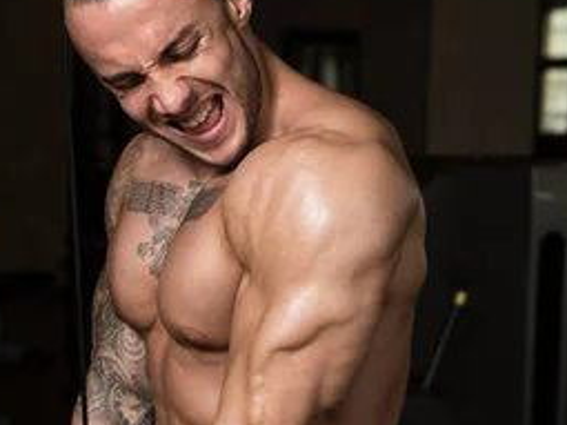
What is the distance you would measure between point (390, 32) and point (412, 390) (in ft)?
8.55

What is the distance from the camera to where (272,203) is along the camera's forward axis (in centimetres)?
126

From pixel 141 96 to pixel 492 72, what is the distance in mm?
3674

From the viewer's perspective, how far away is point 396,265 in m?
1.30

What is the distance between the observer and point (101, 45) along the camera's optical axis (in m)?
1.28

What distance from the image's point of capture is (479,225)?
257 centimetres

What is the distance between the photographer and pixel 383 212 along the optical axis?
4.12 ft

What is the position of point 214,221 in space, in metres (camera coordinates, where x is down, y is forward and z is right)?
(0.01, 1.34, -0.06)

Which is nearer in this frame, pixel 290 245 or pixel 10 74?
pixel 290 245

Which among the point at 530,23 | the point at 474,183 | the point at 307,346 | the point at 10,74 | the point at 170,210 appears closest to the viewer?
the point at 307,346

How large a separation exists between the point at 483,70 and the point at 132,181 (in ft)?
11.4

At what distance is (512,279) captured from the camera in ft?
8.39

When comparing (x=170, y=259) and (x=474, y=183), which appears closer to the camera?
(x=170, y=259)

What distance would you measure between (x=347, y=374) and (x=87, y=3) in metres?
0.35

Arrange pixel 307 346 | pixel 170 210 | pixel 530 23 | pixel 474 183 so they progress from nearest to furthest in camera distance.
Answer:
1. pixel 307 346
2. pixel 170 210
3. pixel 474 183
4. pixel 530 23

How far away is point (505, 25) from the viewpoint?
4.86 metres

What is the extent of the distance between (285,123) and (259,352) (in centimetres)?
22

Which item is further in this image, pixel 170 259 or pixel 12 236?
pixel 12 236

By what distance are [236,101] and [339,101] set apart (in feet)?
0.31

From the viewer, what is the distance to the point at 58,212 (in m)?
9.33

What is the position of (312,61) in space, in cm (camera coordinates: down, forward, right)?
(-87, 977, 17)

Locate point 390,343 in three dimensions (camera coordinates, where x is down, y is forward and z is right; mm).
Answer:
(109, 1386, 88)

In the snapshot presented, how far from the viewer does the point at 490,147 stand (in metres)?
4.90
